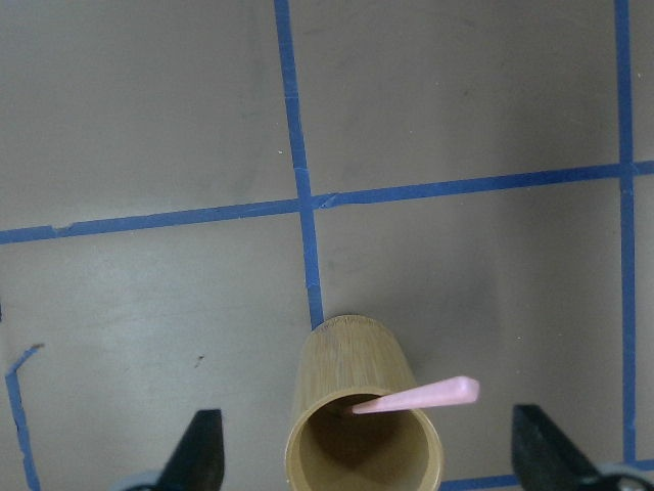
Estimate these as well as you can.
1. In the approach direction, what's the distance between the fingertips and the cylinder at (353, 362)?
around 4 in
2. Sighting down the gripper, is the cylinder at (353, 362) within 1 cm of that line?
no
